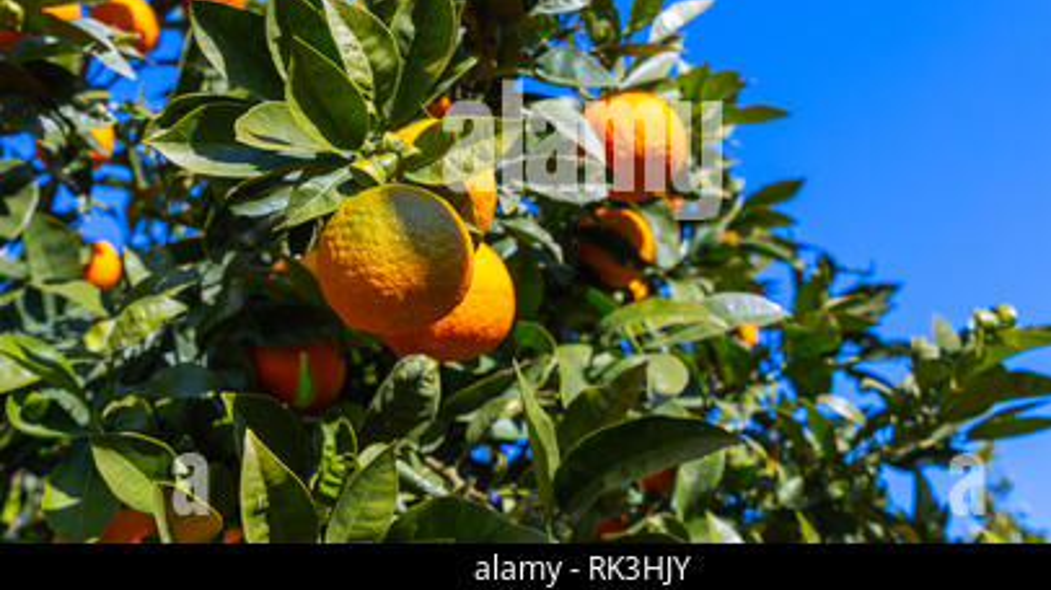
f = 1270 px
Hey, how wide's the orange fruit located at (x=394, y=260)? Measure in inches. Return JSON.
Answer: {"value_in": 2.8}
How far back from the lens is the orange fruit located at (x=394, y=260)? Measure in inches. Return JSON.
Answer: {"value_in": 22.2}
